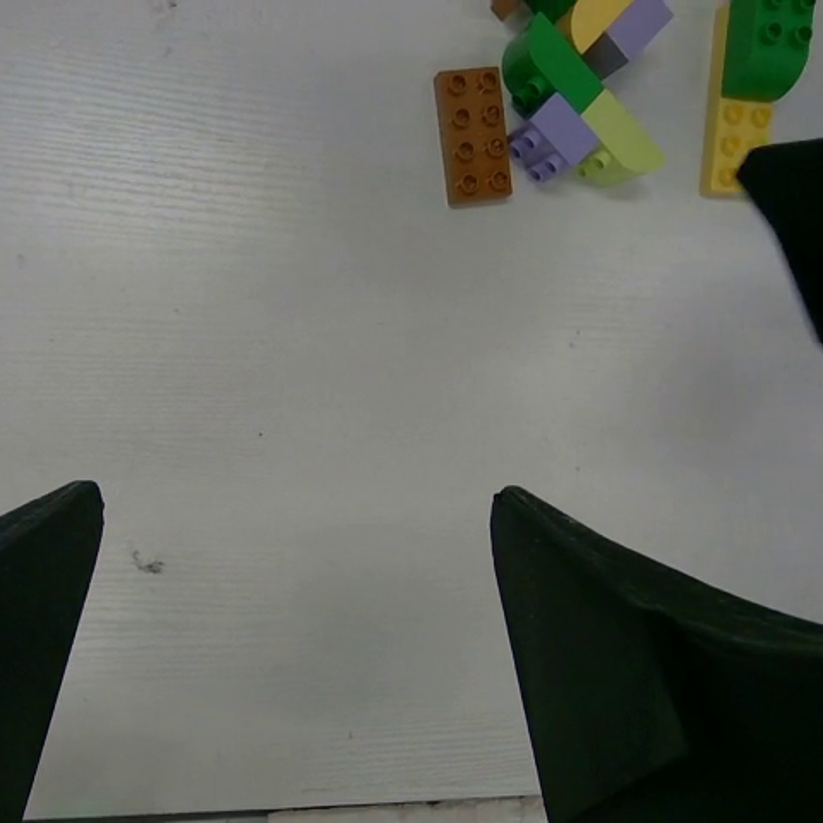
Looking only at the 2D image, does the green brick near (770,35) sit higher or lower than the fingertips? Higher.
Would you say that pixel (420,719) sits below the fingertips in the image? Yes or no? Yes.
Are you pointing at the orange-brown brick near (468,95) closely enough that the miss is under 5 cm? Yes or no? No.
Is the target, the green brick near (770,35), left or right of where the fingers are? Right.
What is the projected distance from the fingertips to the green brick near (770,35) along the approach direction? 27.3 cm.
